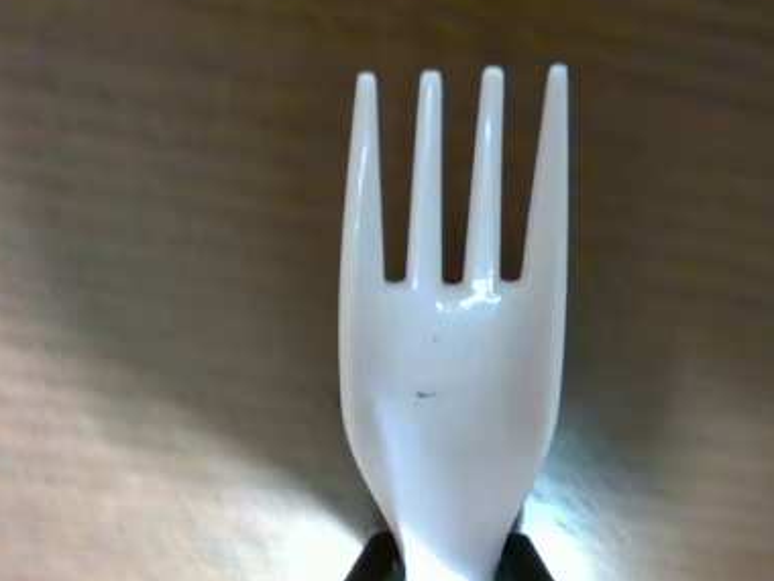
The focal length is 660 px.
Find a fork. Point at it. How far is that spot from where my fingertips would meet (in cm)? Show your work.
Where the fingertips would meet: pixel (433, 570), depth ≈ 9.5 cm
Fork: pixel (451, 345), depth ≈ 8.3 cm
Ahead = object depth - fingertip depth = 8.3 - 9.5 = -1.2 cm
Right of the fingertips ≈ 0.2 cm
Down from the fingertips ≈ -3.3 cm
Total distance = sqrt(ahead^2 + right^2 + down^2) = sqrt((-1.2)^2 + 0.2^2 + (-3.3)^2) = 3.5 cm
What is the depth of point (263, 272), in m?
0.08
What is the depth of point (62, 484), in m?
0.10
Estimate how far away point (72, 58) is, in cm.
6.9
